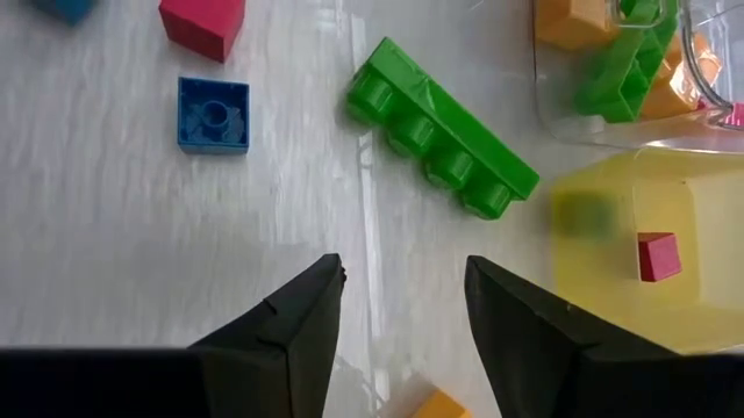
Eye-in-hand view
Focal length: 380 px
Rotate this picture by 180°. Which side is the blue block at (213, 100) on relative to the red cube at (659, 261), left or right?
right

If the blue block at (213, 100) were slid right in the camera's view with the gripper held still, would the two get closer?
yes

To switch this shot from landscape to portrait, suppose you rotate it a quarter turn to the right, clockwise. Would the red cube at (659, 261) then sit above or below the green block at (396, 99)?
below

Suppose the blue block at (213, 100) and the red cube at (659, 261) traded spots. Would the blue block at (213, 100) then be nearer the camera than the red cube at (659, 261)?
no

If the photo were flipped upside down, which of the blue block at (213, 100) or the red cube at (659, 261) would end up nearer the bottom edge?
the blue block

